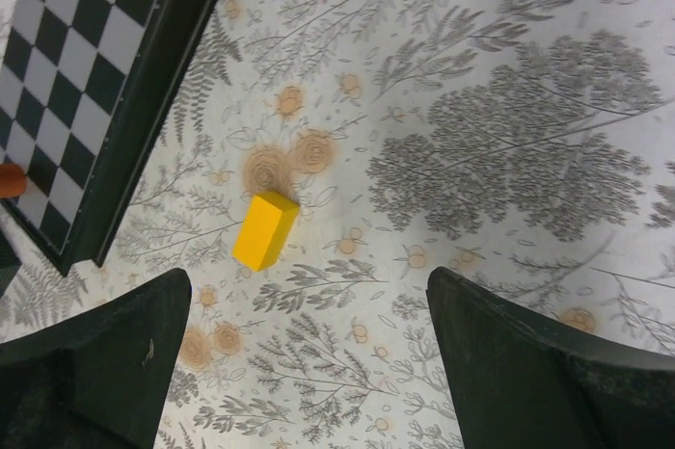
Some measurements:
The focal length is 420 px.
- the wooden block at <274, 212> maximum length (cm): 5.5
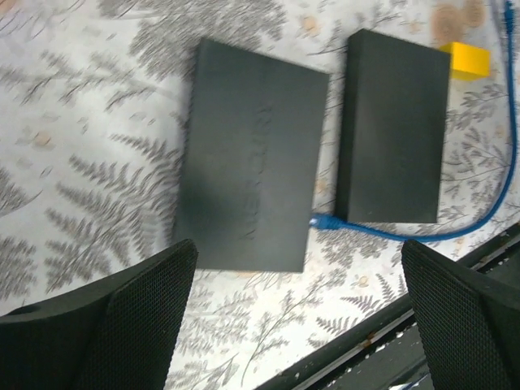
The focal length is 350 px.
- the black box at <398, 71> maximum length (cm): 15.5
